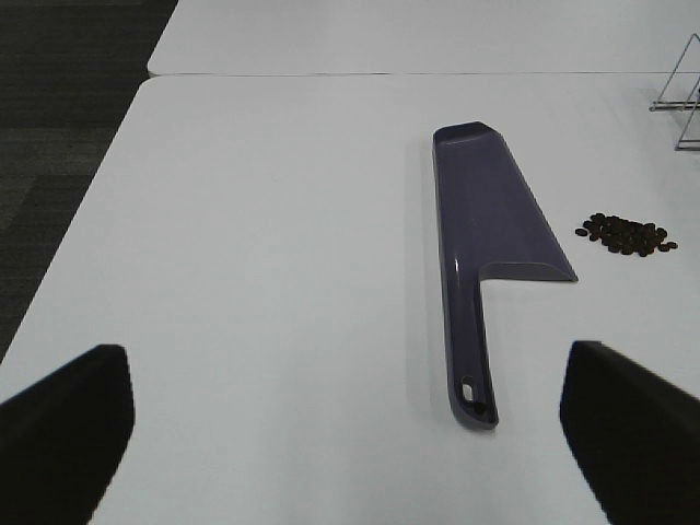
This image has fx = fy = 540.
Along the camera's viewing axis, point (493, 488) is 35 centimetres out.
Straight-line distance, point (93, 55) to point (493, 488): 223 centimetres.
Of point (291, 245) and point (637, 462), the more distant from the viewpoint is point (291, 245).
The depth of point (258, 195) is 53 centimetres.
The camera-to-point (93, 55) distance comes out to 210 centimetres.
